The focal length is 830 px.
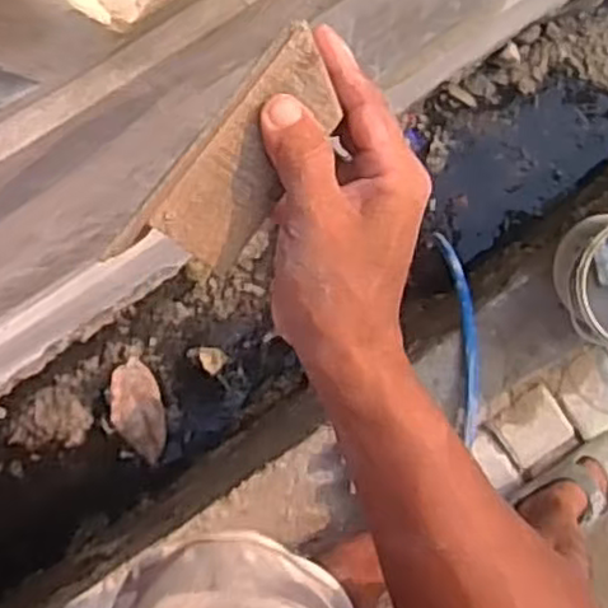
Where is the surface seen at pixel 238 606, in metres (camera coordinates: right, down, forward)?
(-0.043, 0.229, 0.721)

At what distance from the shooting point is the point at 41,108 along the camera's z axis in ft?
1.37

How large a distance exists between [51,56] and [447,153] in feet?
3.97

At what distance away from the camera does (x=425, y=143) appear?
1.49 metres

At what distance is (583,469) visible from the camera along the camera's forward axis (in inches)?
46.82

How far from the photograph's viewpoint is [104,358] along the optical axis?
1.60 m

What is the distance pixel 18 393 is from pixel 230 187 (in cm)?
134.7

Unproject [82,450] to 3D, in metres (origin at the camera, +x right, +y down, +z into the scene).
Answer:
(-0.380, 0.245, 1.647)

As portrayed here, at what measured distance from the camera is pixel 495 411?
1.22 meters

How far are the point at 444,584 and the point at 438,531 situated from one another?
0.03 meters

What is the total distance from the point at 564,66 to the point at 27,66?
4.184 feet

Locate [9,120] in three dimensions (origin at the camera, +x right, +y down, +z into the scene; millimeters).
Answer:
(-138, -91, 415)

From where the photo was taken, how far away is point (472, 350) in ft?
3.90

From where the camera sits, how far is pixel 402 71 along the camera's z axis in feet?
2.98

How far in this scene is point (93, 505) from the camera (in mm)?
1665

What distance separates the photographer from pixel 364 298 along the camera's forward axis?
0.35 metres
